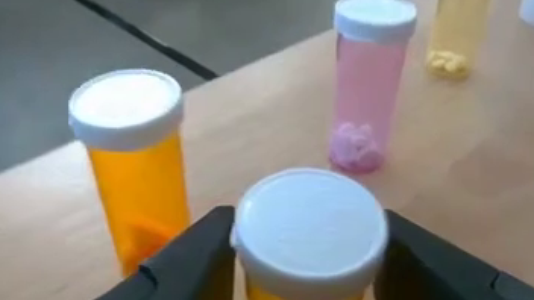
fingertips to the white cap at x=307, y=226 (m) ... 0.03
